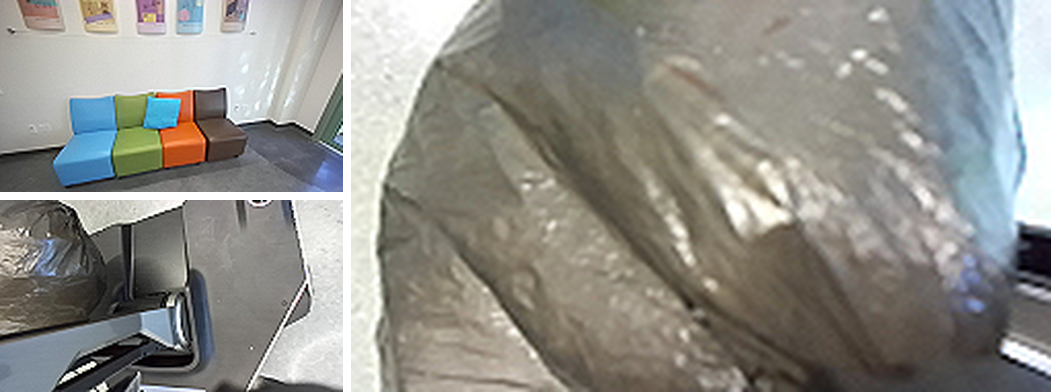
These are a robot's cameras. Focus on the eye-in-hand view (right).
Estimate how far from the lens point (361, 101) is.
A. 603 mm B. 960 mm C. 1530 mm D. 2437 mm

A.

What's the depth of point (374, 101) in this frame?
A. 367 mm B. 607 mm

B.

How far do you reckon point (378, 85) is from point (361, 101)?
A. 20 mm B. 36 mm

B.

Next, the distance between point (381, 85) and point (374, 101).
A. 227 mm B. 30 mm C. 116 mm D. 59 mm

B.

